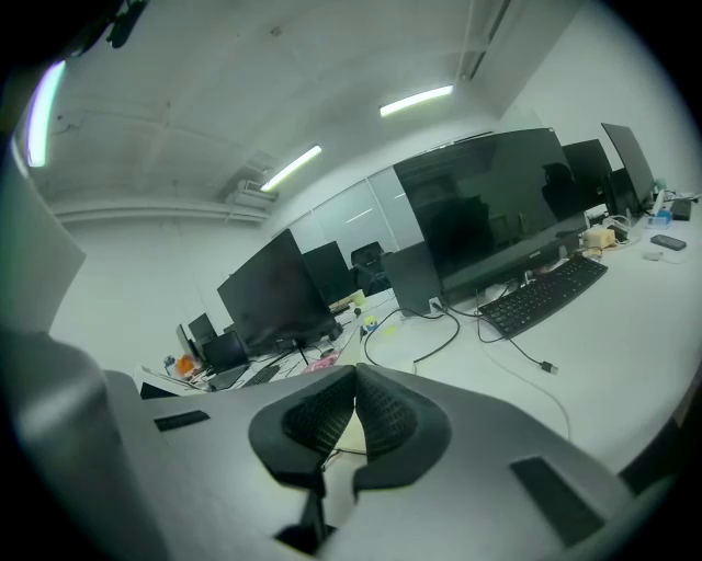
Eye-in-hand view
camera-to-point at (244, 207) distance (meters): 2.99
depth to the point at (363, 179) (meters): 2.90
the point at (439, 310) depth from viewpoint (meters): 0.56
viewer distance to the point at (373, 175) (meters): 2.85
